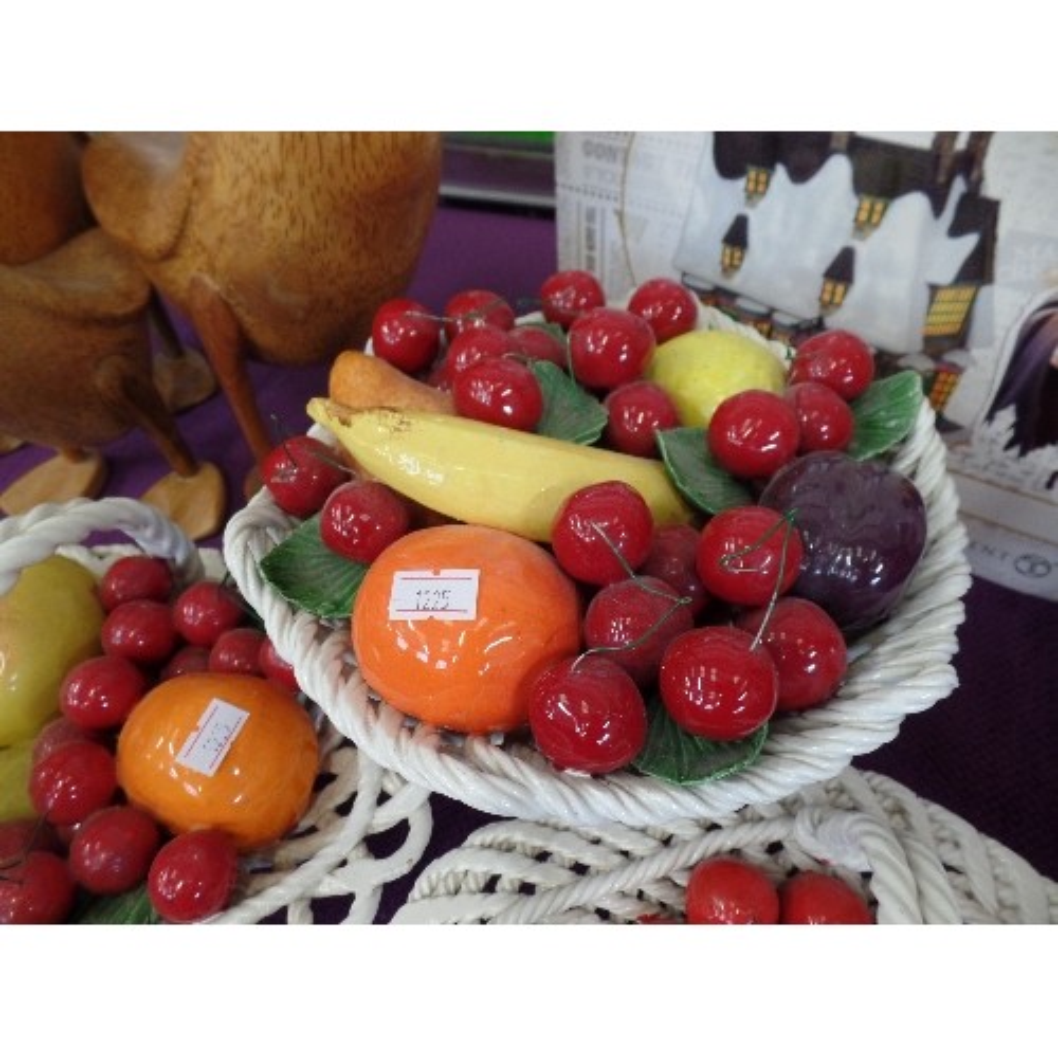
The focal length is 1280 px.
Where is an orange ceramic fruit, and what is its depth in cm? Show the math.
Pixel: (462, 625)
Opposite edges: (356, 650), (578, 597)
Size in the image = sqrt((578 - 356)^2 + (650 - 597)^2) = 228 px
Physical size: about 5.7 cm
Distance = focal length * physical size / size in the image = 1280 * 5.7 / 228 = 32.0 cm
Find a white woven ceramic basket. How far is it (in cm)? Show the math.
Pixel: (637, 798)
Opposite edges: (320, 703), (949, 659)
Size in the image = sqrt((949 - 320)^2 + (703 - 659)^2) = 631 px
Physical size: about 15.6 cm
Distance = focal length * physical size / size in the image = 1280 * 15.6 / 631 = 31.6 cm
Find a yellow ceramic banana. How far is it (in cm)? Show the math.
Pixel: (489, 466)
Opposite edges: (312, 415), (688, 508)
Size in the image = sqrt((688 - 312)^2 + (508 - 415)^2) = 387 px
Physical size: about 10.7 cm
Distance = focal length * physical size / size in the image = 1280 * 10.7 / 387 = 35.4 cm
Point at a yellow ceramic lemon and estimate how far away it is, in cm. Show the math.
Pixel: (712, 371)
Opposite edges: (648, 377), (783, 365)
Size in the image = sqrt((783 - 648)^2 + (377 - 365)^2) = 136 px
Physical size: about 4.3 cm
Distance = focal length * physical size / size in the image = 1280 * 4.3 / 136 = 40.5 cm
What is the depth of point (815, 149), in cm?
47.3
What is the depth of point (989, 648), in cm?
53.2
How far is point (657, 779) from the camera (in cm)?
31.2
